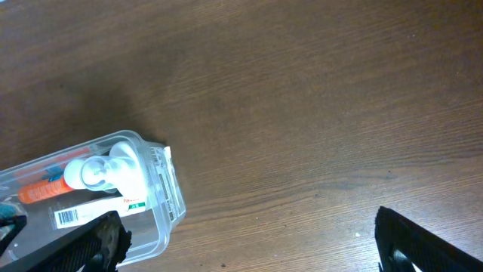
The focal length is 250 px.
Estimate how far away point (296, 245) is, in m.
0.324
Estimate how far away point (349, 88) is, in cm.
32.7
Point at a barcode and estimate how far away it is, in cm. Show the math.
Location: (68, 216)
Endpoints: (59, 219), (77, 214)
Span in the image = √((77 − 59)² + (219 − 214)²) = 19 px
Actual span ≈ 2.4 cm
Distance = focal length × actual span ÷ span in the image = 250 × 2.4 ÷ 19 = 31.6 cm
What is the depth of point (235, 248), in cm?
33.4
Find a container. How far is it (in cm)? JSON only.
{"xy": [136, 222], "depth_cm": 35.1}
